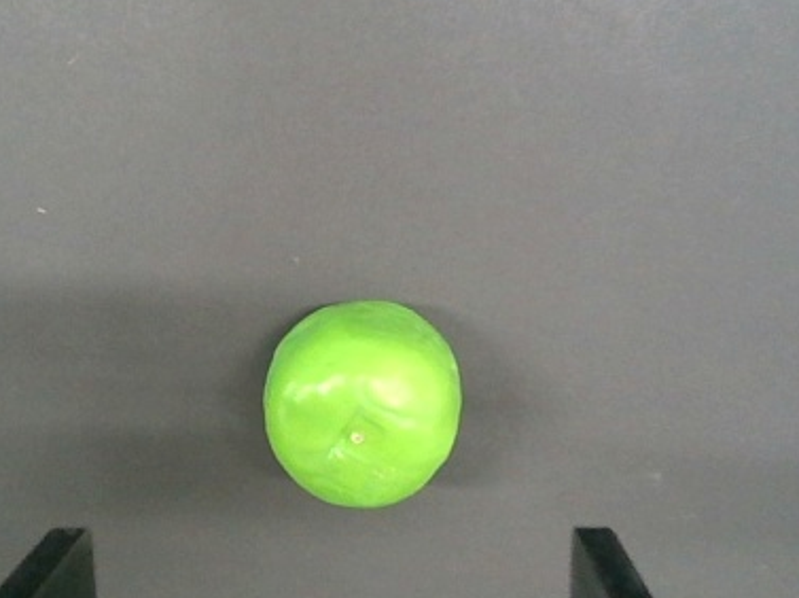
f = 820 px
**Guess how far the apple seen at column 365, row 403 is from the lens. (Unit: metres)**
0.296 metres

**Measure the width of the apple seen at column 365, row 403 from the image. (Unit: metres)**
0.075 metres

